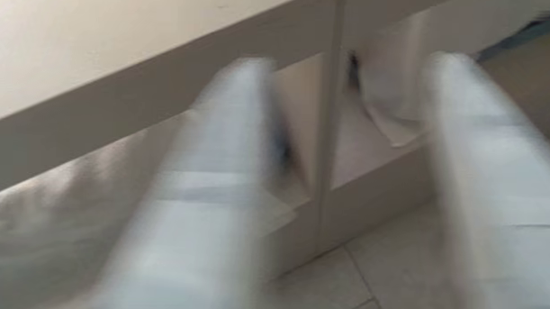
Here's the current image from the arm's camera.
- pixel x=530, y=42 depth from viewpoint: 985 millimetres
- straight-line distance pixel x=330, y=291 to pixel x=311, y=48: 831 millimetres
- nearer item, pixel x=75, y=151 vs pixel x=359, y=148: pixel x=75, y=151
- pixel x=330, y=291 depth value: 1244 millimetres
- greater camera distance (pixel x=115, y=157, pixel x=270, y=52): pixel x=115, y=157
- 3D distance between pixel x=270, y=52 and pixel x=115, y=157: 320 millimetres
